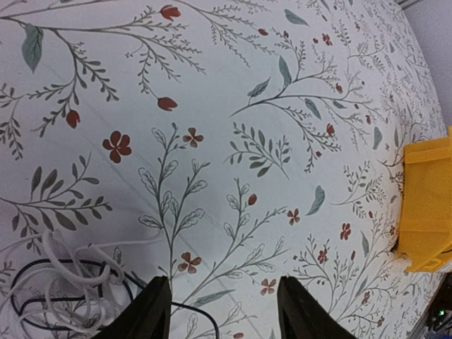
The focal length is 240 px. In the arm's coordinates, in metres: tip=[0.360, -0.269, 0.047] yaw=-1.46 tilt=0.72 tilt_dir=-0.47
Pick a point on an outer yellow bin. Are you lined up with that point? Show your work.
Outer yellow bin: pixel (426, 222)
Going straight down, the gripper lands at: (191, 263)
Error right in the image ≈ 0.261 m
Error up in the image ≈ 0.001 m
Image right, in the arm's axes = (cos(yaw), sin(yaw)) = (cos(-1.46), sin(-1.46)) = (0.111, -0.994)
Image up, in the arm's axes = (-sin(yaw), cos(yaw)) = (0.994, 0.111)
Move = error right × image right + error up × image up = 0.261 × (0.111, -0.994) + 0.001 × (0.994, 0.111) = (0.030, -0.259) m
Goal = tip + move = (0.360, -0.269) + (0.030, -0.259) = (0.390, -0.528) m
Length of the move = √(0.030² + (-0.259)²) = 0.261 m
Lined up (within 0.02 m)? 0.261 ≥ 0.02, so no
